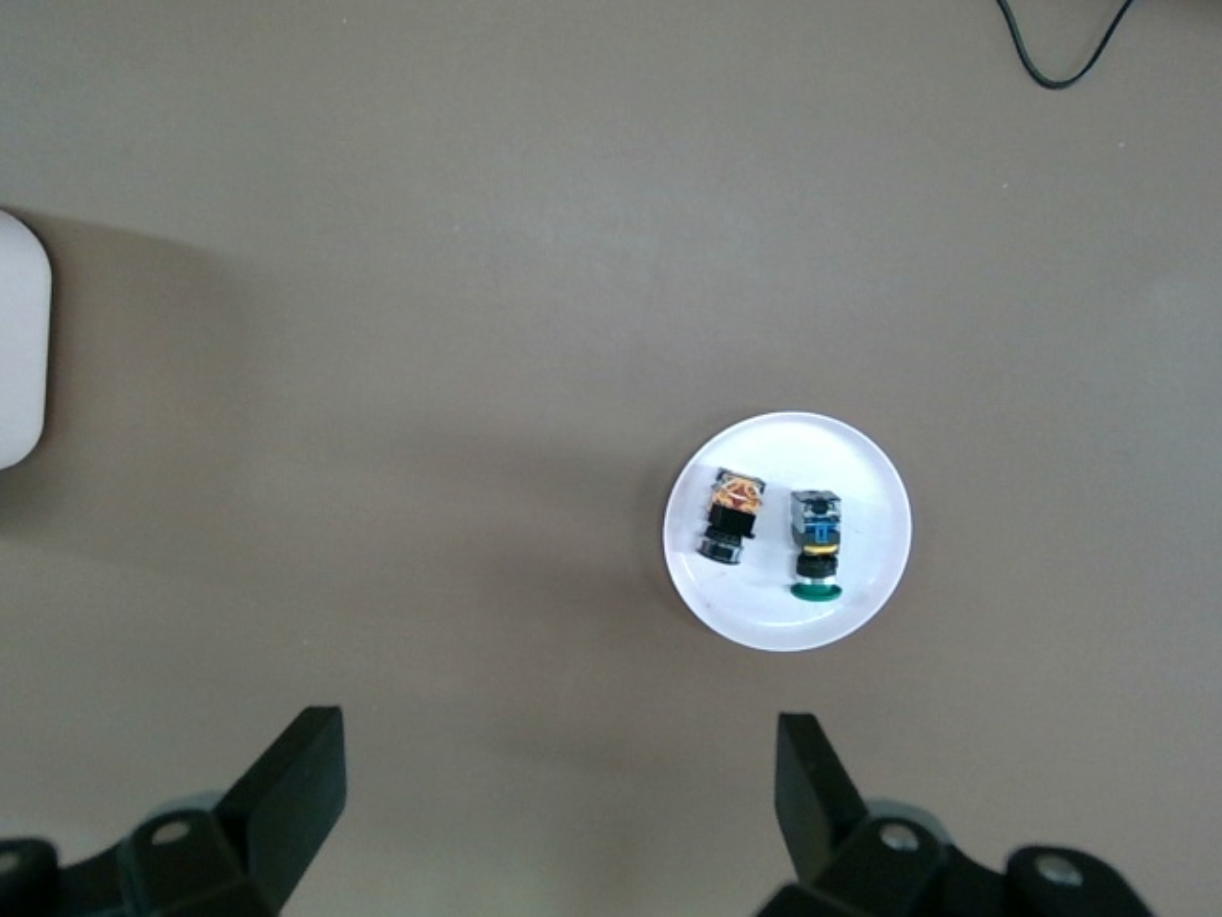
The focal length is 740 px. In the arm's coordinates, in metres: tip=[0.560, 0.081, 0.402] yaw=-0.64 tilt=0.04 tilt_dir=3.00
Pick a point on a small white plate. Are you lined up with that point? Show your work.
Small white plate: at (795, 449)
Going straight down, the gripper lands at: (616, 466)
Offset right in the picture ≈ 0.135 m
Offset up in the picture ≈ 0.012 m
Picture right, in the arm's axes = (cos(yaw), sin(yaw)) = (cos(-0.64), sin(-0.64)) = (0.802, -0.597)
Picture up, in the arm's axes = (-sin(yaw), cos(yaw)) = (0.597, 0.802)
Move = offset right * picture right + offset up * picture up = 0.135 * (0.802, -0.597) + 0.012 * (0.597, 0.802) = (0.115, -0.071) m
New position = tip + move = (0.560, 0.081) + (0.115, -0.071) = (0.675, 0.010) m
Length of the move = sqrt(0.115^2 + (-0.071)^2) = 0.135 m
Lined up (within 0.02 m)? 0.135 >= 0.02, so no
